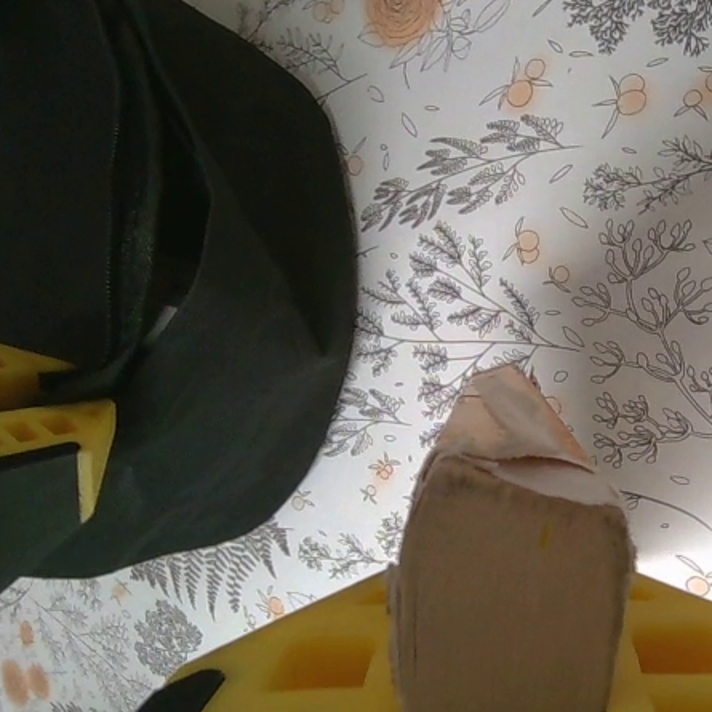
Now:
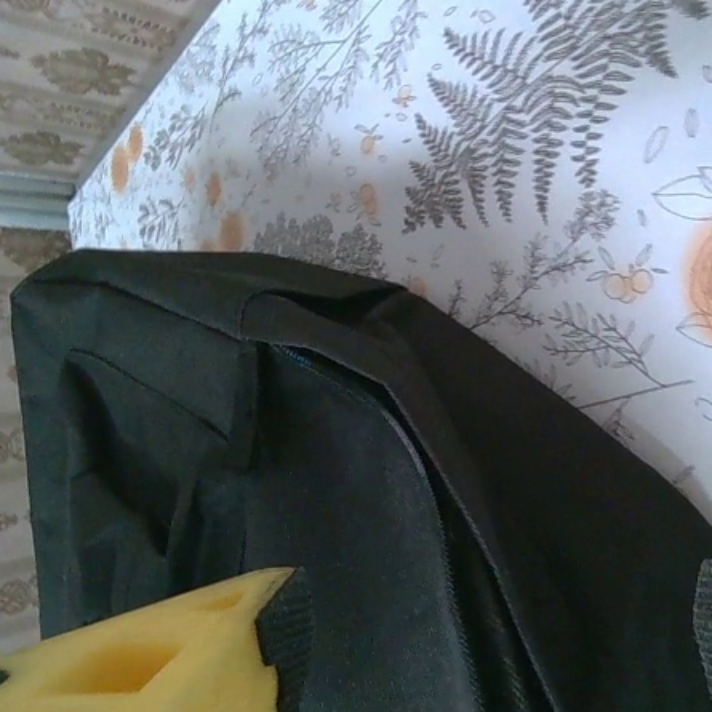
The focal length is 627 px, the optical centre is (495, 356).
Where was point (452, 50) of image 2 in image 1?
out of view
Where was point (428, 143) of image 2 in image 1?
out of view
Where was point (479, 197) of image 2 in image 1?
out of view
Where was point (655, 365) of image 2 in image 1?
[344, 67]
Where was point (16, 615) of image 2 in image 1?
out of view
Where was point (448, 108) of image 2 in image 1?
out of view
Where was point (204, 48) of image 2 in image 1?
out of view
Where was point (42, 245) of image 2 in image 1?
out of view
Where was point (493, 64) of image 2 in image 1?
out of view
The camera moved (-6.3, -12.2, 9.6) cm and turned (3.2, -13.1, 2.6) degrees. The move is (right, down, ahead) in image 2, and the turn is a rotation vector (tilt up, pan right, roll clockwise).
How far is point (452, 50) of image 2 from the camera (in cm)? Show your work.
In image 1: out of view, so can't triangulate
Depth ≈ 26.8 cm
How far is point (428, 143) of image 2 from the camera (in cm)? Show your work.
In image 1: out of view, so can't triangulate
Depth ≈ 28.2 cm
